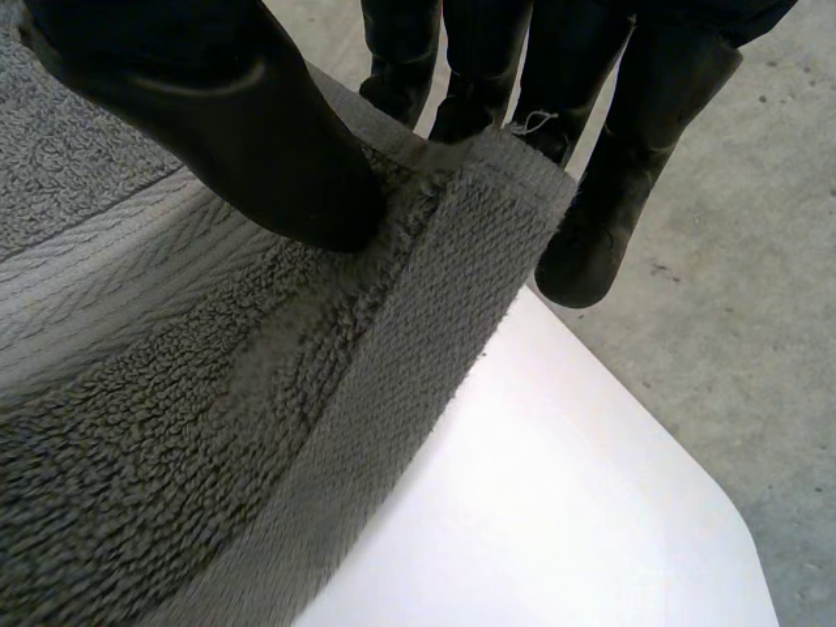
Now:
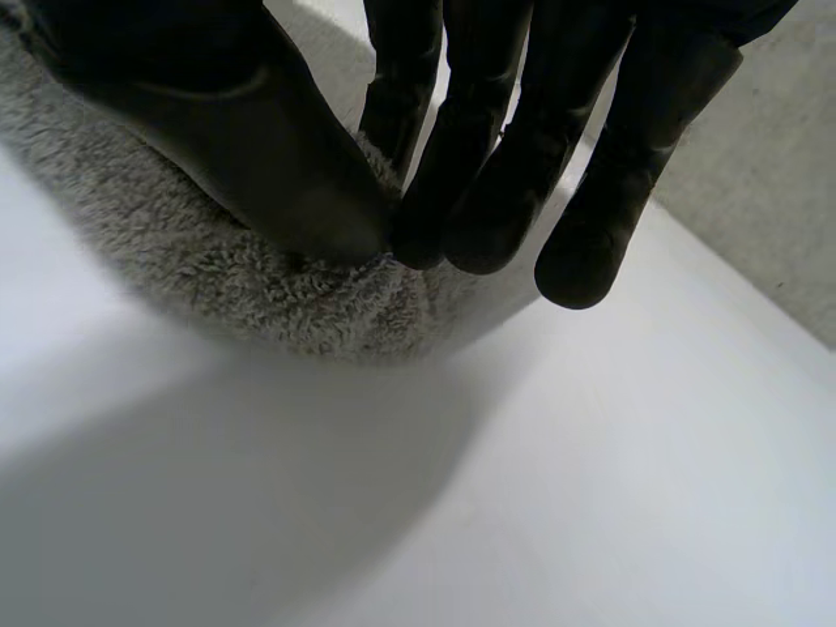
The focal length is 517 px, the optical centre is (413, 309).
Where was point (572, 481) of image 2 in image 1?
out of view
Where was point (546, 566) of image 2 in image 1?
out of view
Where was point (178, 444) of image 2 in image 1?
out of view
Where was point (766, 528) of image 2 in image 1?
out of view
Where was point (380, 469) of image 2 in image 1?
out of view
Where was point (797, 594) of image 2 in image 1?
out of view
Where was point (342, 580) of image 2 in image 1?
out of view
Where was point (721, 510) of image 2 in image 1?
out of view
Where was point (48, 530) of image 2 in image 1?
out of view
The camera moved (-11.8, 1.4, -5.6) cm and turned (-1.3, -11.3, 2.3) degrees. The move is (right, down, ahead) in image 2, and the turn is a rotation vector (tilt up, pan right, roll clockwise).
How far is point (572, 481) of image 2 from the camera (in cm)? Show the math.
Same point in image 1: out of view, so can't triangulate
Depth by eye: about 17.3 cm
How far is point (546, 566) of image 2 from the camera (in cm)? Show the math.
Same point in image 1: out of view, so can't triangulate
Depth by eye: about 14.3 cm
